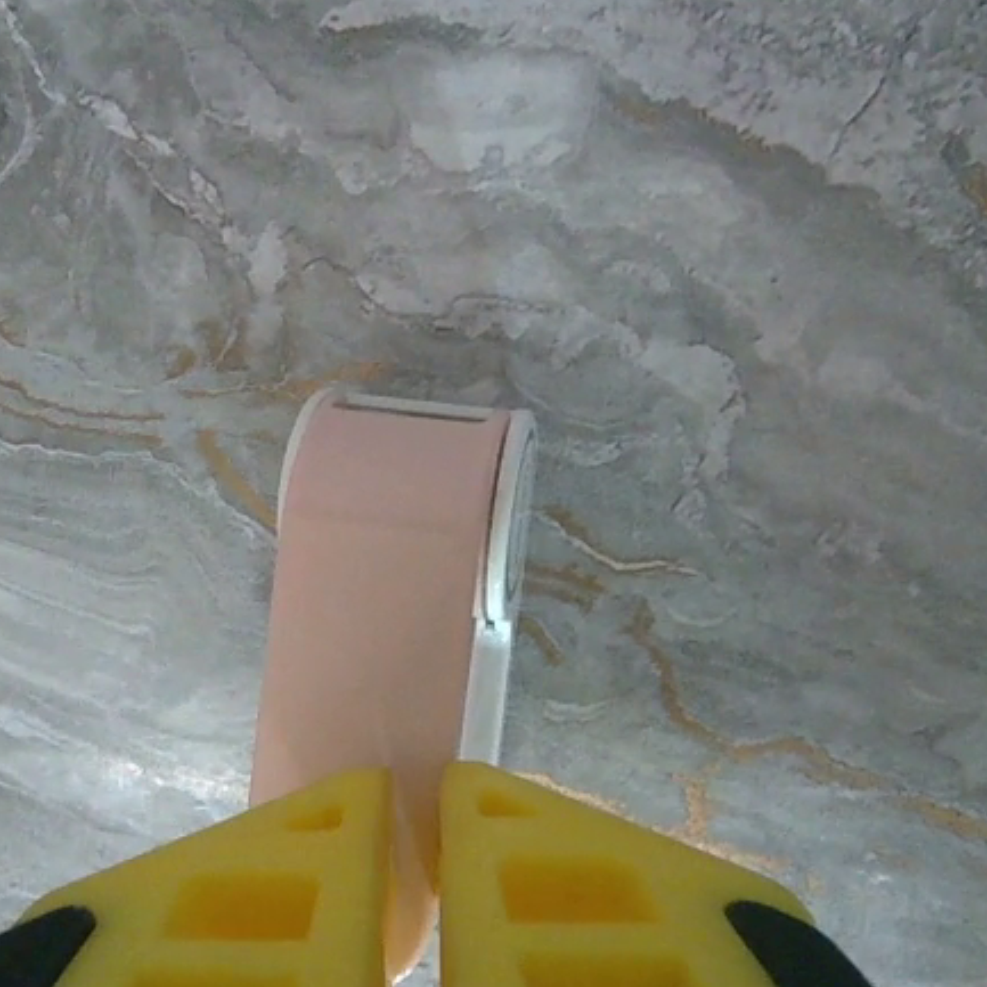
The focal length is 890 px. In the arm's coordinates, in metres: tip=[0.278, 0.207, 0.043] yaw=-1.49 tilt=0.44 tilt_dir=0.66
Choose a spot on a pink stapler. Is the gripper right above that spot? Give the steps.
Pink stapler: at (388, 612)
Spot straight below the gripper: (468, 703)
Offset right in the image: about -0.002 m
Offset up in the image: about 0.020 m
Image right, in the arm's axes = (cos(yaw), sin(yaw)) = (cos(-1.49), sin(-1.49)) = (0.081, -0.997)
Image up, in the arm's axes = (-sin(yaw), cos(yaw)) = (0.997, 0.081)
Move = offset right * image right + offset up * image up = -0.002 * (0.081, -0.997) + 0.020 * (0.997, 0.081) = (0.020, 0.004) m
Target = tip + move = (0.278, 0.207) + (0.020, 0.004) = (0.298, 0.211) m
Length of the move = sqrt(0.020^2 + 0.004^2) = 0.02040 m
Lined up (within 0.02 m)? 0.02040 >= 0.02, so no
